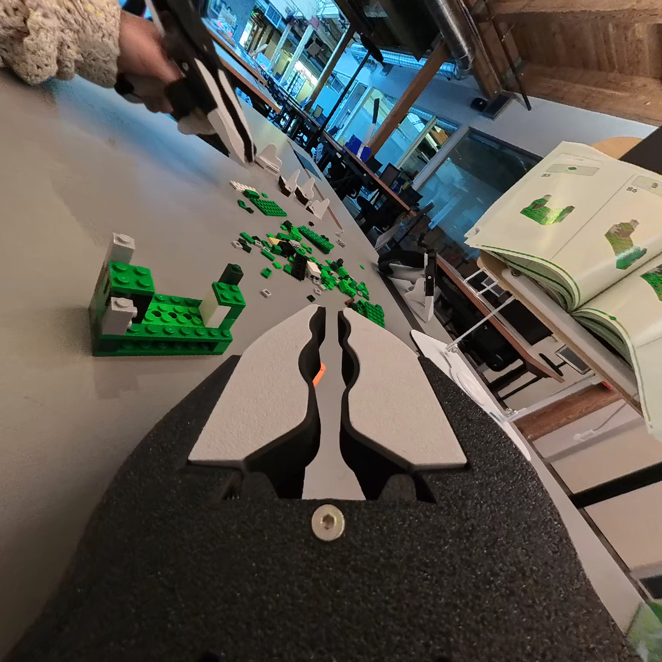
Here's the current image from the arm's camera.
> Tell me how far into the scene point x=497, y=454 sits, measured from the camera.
Estimated at 6.5 centimetres.
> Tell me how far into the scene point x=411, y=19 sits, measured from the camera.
Estimated at 410.0 centimetres.
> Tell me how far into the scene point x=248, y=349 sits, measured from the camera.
Estimated at 9.7 centimetres.
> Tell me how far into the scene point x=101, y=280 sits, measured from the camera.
Estimated at 13.0 centimetres.
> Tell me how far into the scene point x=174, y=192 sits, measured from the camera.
Estimated at 28.0 centimetres.
